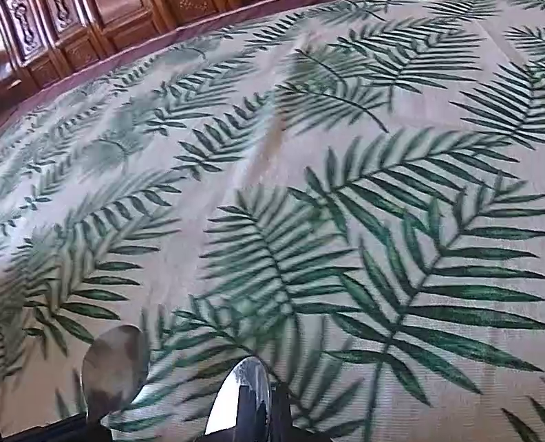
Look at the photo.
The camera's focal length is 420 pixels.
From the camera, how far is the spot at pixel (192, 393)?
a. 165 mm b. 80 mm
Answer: a
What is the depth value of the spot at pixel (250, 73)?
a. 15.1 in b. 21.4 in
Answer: a
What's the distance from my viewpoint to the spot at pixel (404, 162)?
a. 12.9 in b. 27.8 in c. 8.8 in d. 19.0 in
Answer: c
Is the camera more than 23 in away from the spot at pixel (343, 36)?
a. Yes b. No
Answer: b
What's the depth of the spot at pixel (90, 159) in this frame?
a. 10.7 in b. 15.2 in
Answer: b
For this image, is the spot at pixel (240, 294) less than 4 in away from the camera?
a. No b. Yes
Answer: a
